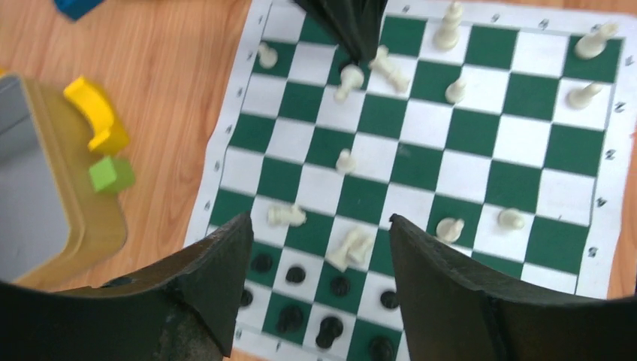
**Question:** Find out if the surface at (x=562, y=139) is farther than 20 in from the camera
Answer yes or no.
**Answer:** No

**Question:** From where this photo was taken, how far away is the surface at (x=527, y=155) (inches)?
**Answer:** 9.9

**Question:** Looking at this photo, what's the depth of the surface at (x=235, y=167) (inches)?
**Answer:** 11.7

